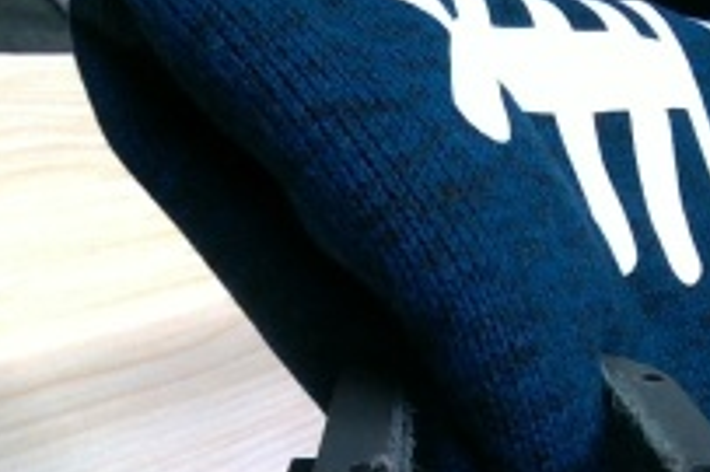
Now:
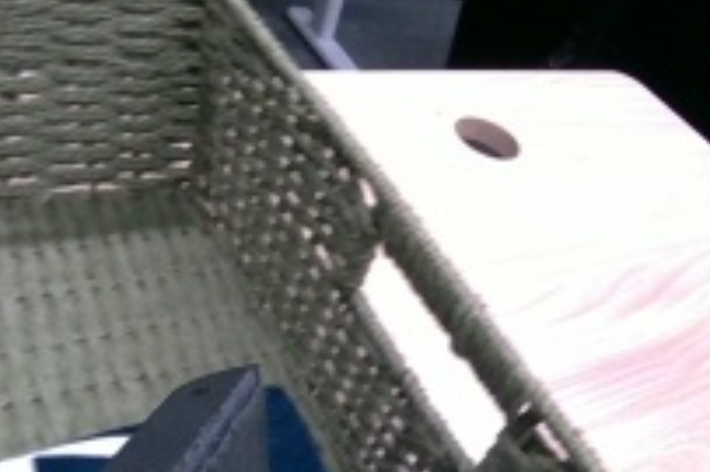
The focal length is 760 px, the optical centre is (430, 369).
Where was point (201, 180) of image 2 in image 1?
out of view
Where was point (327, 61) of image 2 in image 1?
hidden
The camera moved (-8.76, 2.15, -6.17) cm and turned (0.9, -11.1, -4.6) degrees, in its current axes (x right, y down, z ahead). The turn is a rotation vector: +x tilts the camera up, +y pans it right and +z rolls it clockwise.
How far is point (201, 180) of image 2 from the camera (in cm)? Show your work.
Match in image 1: out of view, so can't triangulate
Depth ≈ 37.1 cm
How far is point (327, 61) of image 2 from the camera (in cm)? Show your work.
Match in image 1: hidden, so can't triangulate
Depth ≈ 189.2 cm
